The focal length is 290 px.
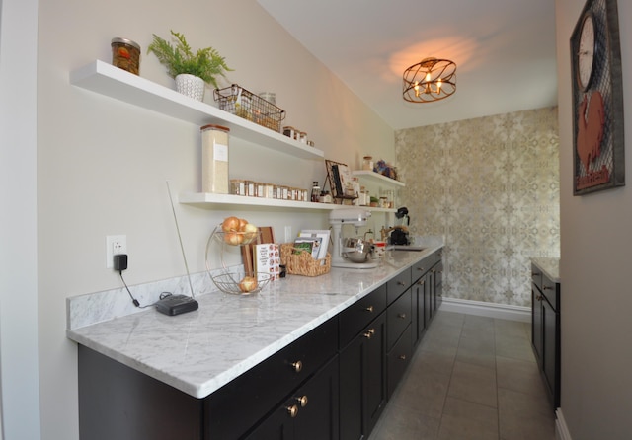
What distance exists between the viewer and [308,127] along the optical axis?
231cm

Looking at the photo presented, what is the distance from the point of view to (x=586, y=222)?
1.25 metres

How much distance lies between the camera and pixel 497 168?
12.3ft

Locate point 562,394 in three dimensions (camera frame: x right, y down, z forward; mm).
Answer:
(1406, 995, 1675)

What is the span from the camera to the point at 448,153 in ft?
13.2

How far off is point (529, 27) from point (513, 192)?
2.13 meters

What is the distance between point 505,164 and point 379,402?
11.0 feet

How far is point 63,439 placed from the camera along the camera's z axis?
3.15 feet

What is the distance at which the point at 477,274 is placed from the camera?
3.86 m

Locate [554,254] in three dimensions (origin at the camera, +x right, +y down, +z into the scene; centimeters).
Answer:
(284, 41, 349)

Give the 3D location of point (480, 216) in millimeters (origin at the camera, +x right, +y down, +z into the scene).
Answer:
(2156, -45, 3848)

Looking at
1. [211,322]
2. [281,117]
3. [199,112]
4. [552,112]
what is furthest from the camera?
[552,112]

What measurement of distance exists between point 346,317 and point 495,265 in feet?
10.7

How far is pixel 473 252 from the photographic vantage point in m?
3.88

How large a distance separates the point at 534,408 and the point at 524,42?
2.63 metres

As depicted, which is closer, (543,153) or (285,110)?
(285,110)

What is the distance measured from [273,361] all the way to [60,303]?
0.73m

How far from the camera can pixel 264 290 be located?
4.81 ft

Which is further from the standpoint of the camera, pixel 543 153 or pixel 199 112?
pixel 543 153

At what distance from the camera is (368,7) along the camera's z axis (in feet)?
6.10

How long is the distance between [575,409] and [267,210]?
1.90m

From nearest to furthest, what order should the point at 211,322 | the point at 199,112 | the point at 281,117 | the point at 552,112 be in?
the point at 211,322, the point at 199,112, the point at 281,117, the point at 552,112

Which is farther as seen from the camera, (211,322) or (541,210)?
(541,210)
